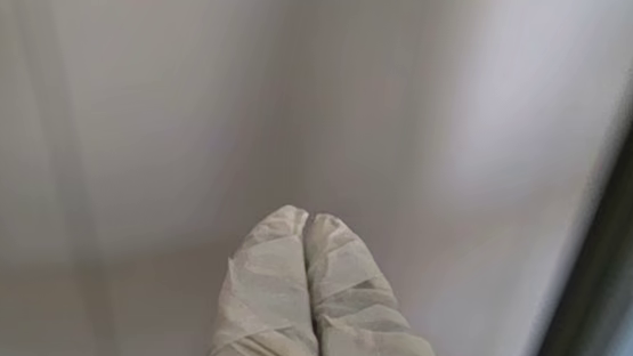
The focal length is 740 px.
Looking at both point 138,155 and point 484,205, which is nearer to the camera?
point 138,155

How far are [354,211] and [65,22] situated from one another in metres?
0.324

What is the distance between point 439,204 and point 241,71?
0.880 feet

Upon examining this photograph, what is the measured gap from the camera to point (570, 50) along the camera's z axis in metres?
0.689

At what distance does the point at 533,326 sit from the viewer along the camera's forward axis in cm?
95.2

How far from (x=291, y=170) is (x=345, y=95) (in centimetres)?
8.1

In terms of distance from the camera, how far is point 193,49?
0.562m

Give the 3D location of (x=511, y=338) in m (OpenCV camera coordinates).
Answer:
(0.240, 0.201, 0.953)

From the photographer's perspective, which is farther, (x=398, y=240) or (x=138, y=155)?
(x=398, y=240)

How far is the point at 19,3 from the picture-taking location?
49.8 cm

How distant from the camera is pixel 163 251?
676mm

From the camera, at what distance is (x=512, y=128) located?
725 millimetres

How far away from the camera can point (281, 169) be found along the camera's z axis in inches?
26.06

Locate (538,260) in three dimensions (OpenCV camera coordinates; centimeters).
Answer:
(24.5, 9.4, 87.0)

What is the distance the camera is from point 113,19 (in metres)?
0.528

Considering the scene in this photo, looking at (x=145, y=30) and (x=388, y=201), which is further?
(x=388, y=201)

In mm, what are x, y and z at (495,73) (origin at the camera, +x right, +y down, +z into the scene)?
(148, -87, 677)

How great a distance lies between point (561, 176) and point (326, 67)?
12.19 inches

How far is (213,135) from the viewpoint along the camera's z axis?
616 mm

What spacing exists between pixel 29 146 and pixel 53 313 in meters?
0.190

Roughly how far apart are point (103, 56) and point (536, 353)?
0.709 m
